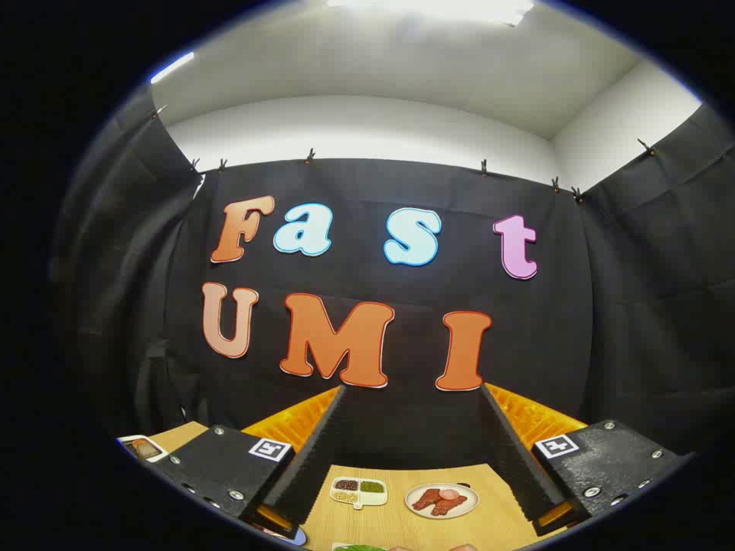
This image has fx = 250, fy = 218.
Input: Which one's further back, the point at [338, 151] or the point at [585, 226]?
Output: The point at [338, 151]
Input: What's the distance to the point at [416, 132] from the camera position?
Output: 197.4 centimetres
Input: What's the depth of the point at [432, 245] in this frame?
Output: 88.2 centimetres
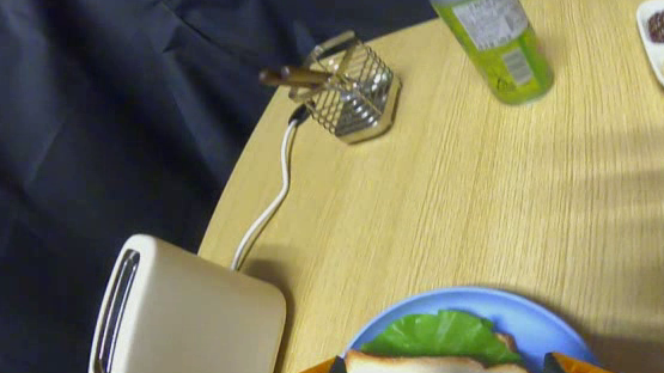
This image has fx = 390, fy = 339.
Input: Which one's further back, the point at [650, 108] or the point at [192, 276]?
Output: The point at [192, 276]
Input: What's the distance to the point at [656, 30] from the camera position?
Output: 24.7 centimetres
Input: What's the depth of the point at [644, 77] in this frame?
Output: 24.7 centimetres
